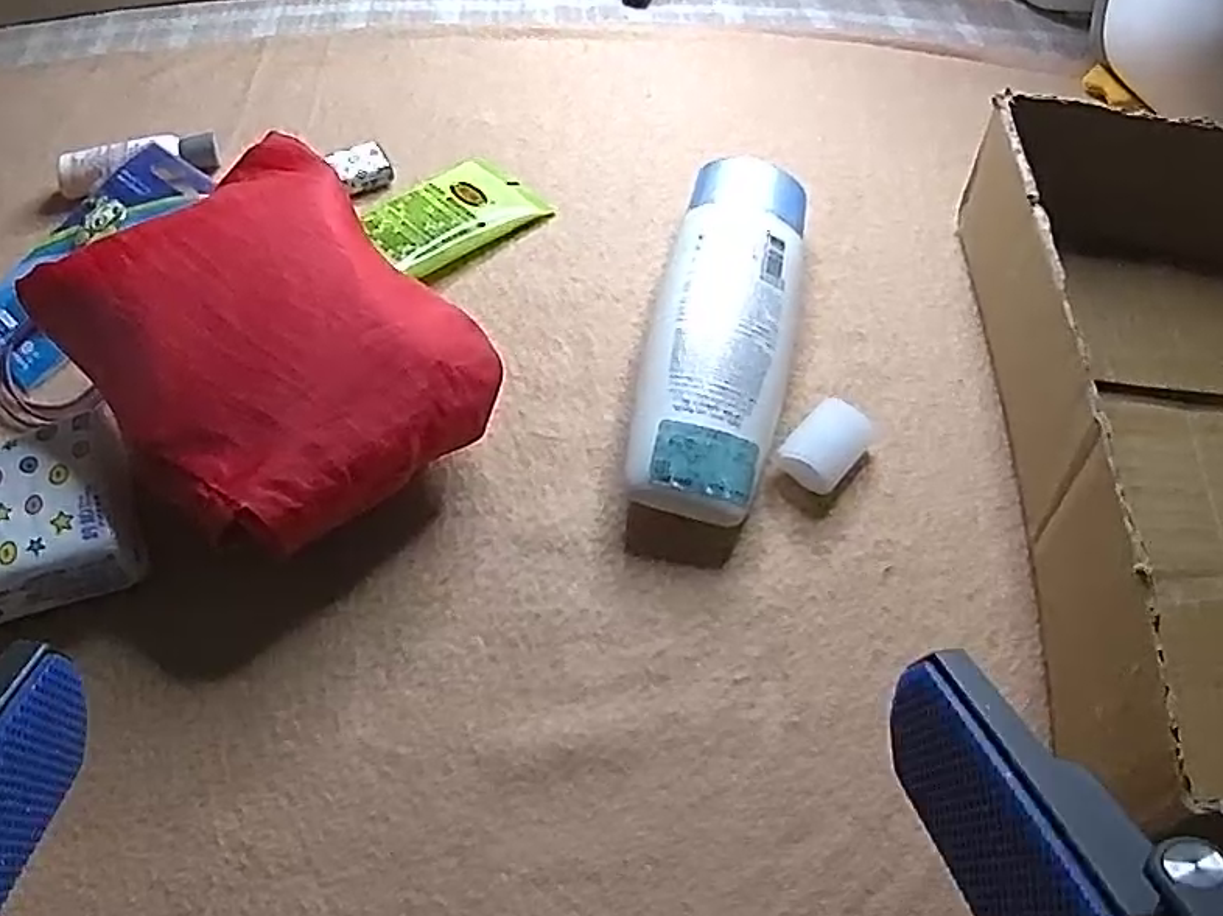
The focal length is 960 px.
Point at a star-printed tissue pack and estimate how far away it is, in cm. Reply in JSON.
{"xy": [16, 524], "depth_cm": 26.1}
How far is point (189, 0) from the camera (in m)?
0.510
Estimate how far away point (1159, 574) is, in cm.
25.0
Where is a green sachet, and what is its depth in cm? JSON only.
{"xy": [453, 216], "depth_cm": 36.0}
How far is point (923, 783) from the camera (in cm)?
9.7
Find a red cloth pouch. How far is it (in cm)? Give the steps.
Position in the image: (263, 344)
Edge pixels: (126, 445), (389, 262)
Span in the image = √((389 − 126)² + (445 − 262)²) = 320 px
Actual span ≈ 9.4 cm
Depth = focal length × actual span / span in the image = 960 × 9.4 / 320 = 28.2 cm
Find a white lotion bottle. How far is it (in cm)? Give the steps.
Position in the image: (719, 344)
Edge pixels: (650, 323), (791, 354)
Span in the image = √((791 − 650)² + (354 − 323)²) = 144 px
Actual span ≈ 4.7 cm
Depth = focal length × actual span / span in the image = 960 × 4.7 / 144 = 31.3 cm
